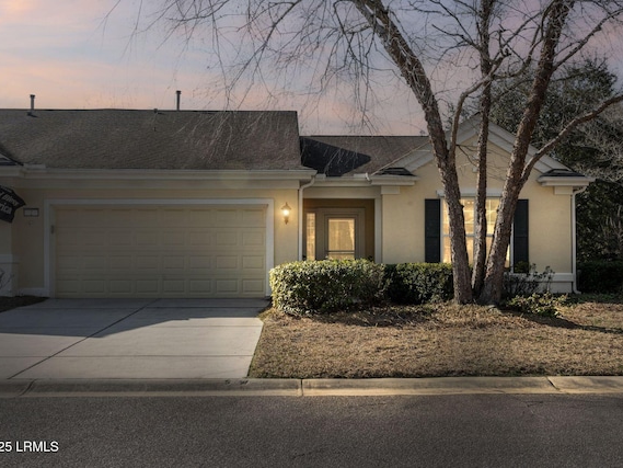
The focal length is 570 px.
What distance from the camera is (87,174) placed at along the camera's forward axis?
43.4 ft

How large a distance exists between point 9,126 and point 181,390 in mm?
12243

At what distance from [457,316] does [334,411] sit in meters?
4.84

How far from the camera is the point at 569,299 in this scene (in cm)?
1284

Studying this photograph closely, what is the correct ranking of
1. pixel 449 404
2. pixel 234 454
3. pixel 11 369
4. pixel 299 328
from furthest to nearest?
1. pixel 299 328
2. pixel 11 369
3. pixel 449 404
4. pixel 234 454

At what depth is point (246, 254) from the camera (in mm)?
13530

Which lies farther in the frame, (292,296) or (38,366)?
(292,296)

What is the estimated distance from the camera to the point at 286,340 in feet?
28.0

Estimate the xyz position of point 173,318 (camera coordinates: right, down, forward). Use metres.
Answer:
(-2.56, 1.56, 10.67)

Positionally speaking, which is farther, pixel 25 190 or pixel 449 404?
pixel 25 190

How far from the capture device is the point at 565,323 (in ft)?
31.8

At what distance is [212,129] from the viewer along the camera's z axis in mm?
15567

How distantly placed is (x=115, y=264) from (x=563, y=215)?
36.2ft

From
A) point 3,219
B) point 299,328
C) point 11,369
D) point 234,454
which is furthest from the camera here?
point 3,219

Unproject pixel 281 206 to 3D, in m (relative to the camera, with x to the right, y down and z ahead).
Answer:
(-0.69, -0.64, 13.43)

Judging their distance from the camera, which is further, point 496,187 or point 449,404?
point 496,187

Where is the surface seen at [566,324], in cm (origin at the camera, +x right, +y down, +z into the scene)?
(432, 154, 962)

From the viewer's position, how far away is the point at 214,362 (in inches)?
291

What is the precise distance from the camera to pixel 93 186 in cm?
1343

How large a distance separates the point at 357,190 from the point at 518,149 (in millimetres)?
5060

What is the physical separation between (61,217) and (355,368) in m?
9.46

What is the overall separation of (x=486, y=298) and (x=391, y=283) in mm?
2322

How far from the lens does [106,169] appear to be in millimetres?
13197
